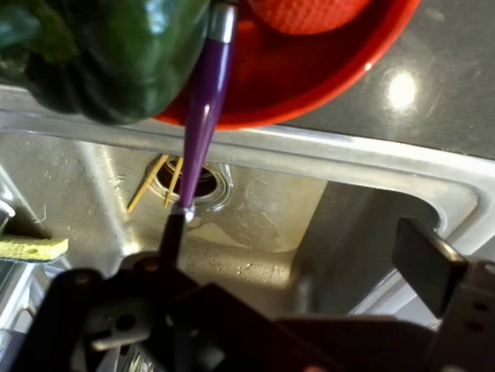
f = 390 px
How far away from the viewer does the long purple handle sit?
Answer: The distance from the camera to the long purple handle is 148 mm.
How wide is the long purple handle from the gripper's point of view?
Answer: For the long purple handle, the width is 12 mm.
